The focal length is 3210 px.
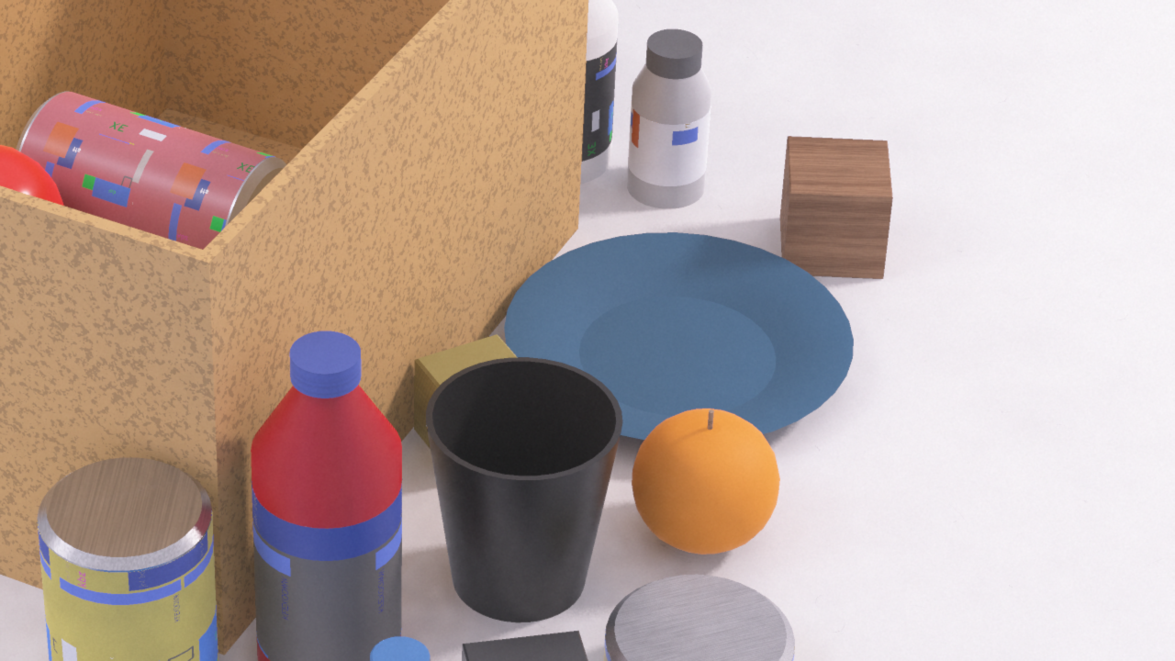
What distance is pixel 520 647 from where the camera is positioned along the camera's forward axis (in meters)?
1.399

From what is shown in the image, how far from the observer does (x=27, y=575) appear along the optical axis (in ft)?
4.875

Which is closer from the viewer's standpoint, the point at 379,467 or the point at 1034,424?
the point at 379,467

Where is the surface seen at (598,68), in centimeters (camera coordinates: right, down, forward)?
(0.6, -14.1, 172.9)

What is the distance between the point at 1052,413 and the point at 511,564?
1.065ft

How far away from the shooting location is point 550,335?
1640 mm

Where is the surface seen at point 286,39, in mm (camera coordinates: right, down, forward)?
(-163, -158, 1742)

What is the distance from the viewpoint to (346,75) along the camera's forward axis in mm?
1738

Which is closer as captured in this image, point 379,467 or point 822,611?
point 379,467

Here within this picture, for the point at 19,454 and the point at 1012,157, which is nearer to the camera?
the point at 19,454

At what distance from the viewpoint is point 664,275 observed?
5.539 feet

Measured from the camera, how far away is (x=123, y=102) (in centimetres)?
175.9

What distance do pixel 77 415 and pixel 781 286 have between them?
0.425m

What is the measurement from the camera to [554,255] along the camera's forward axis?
1713mm

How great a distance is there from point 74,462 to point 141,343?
89 mm

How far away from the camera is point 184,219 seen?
149.1 centimetres

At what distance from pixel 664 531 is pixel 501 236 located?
0.683 feet
